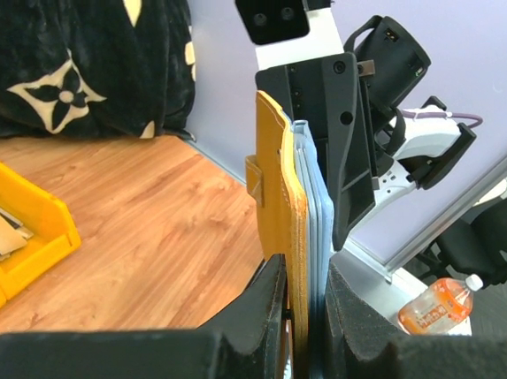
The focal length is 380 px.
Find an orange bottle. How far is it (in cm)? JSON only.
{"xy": [439, 308], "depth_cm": 80.7}
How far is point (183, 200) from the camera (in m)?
0.756
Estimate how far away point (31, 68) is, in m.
0.543
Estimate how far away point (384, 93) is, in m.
0.317
